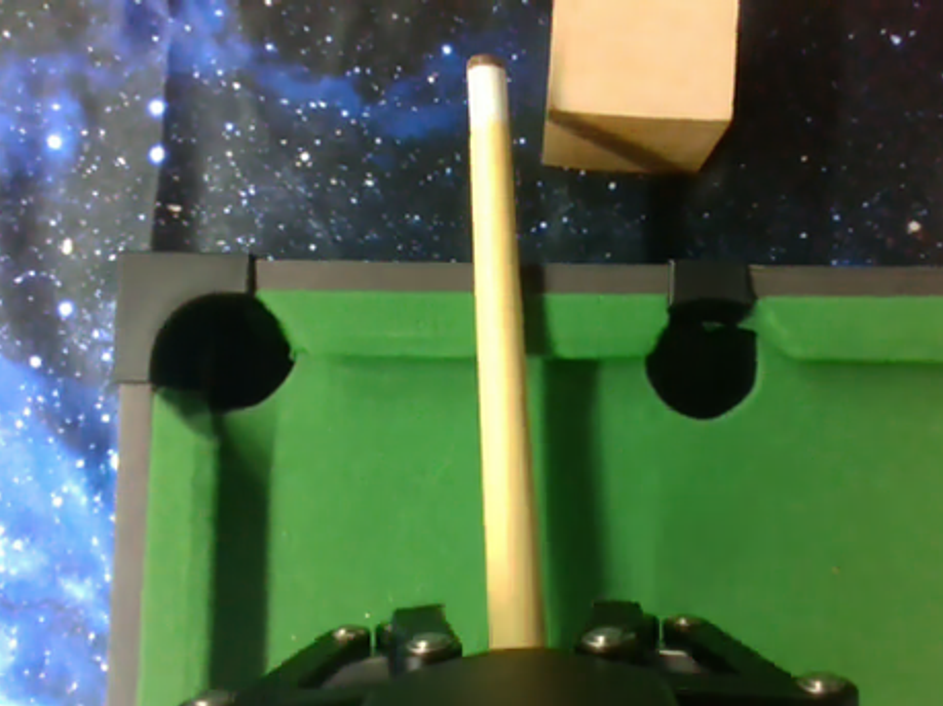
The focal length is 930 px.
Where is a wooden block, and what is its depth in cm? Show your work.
Pixel: (644, 52)
Opposite edges: (550, 80), (733, 88)
Size in pixels = √((733 - 550)² + (88 - 80)²) = 183 px
Physical size ≈ 5.7 cm
Depth = focal length · physical size / size in pixels = 930 · 5.7 / 183 = 29.0 cm
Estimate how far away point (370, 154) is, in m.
0.346
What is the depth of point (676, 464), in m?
0.286
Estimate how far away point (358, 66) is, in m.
0.349
